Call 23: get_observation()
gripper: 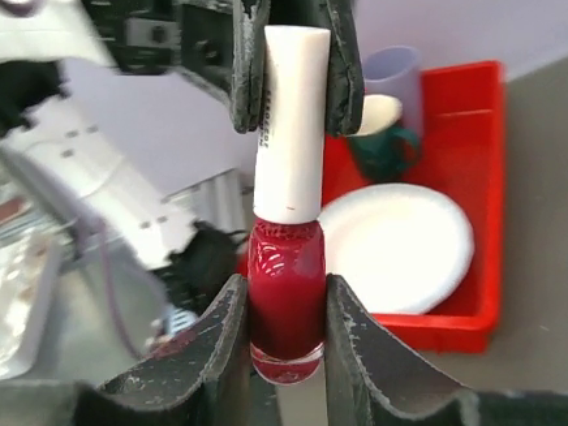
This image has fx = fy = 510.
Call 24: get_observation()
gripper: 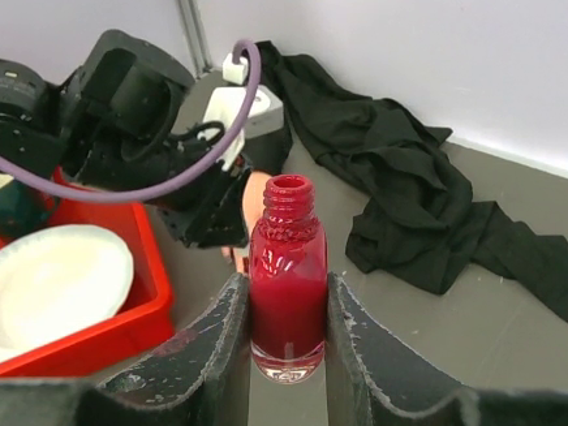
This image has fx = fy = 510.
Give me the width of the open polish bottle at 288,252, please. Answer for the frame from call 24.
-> 1.9cm.
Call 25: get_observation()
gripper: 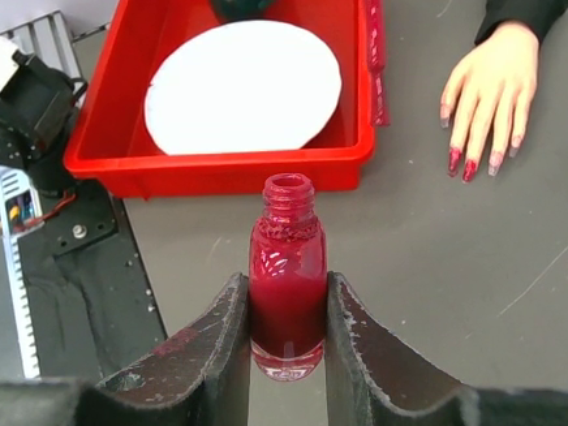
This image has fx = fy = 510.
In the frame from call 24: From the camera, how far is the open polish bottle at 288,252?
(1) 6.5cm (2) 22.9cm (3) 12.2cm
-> 3
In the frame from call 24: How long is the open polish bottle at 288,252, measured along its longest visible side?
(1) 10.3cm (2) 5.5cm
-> 2
